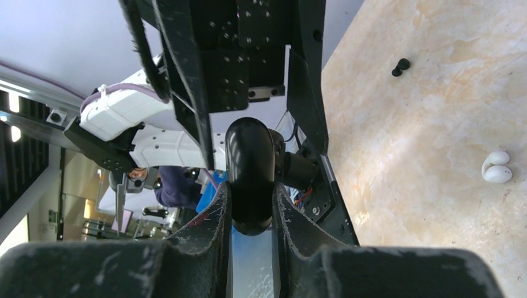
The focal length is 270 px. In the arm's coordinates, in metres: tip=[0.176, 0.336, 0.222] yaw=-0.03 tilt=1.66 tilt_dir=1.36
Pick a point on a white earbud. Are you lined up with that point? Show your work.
White earbud: at (496, 174)
Where the gripper would land if it went straight down: (497, 271)
Offset right in the picture ~ 0.052 m
Offset up in the picture ~ 0.056 m
Picture right, in the arm's axes = (cos(yaw), sin(yaw)) = (cos(-0.03), sin(-0.03)) = (1.000, -0.030)
Picture up, in the arm's axes = (-sin(yaw), cos(yaw)) = (0.030, 1.000)
Move = offset right * picture right + offset up * picture up = 0.052 * (1.000, -0.030) + 0.056 * (0.030, 1.000) = (0.054, 0.054) m
New position = tip + move = (0.176, 0.336) + (0.054, 0.054) = (0.230, 0.390) m
Length of the move = sqrt(0.054**2 + 0.054**2) = 0.076 m
Lined up (within 0.02 m)? 0.076 >= 0.02, so no
